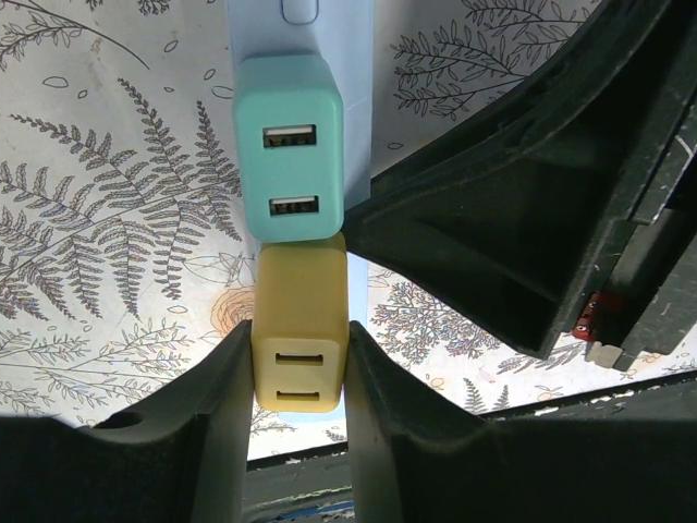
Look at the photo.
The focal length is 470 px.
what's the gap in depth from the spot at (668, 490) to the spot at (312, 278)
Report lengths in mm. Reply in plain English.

Around 95 millimetres, I think.

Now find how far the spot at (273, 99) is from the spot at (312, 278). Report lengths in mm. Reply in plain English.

Best guess: 48 millimetres.

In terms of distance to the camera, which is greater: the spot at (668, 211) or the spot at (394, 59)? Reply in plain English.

The spot at (394, 59) is the more distant one.

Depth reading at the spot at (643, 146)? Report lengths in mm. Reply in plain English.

95 millimetres from the camera.

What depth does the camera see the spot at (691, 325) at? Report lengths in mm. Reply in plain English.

The depth is 115 millimetres.

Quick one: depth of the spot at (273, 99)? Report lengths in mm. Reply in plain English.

Maybe 102 millimetres.

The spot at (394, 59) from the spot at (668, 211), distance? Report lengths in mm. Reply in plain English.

Estimated: 104 millimetres.

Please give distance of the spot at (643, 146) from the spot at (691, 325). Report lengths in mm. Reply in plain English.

Approximately 48 millimetres.

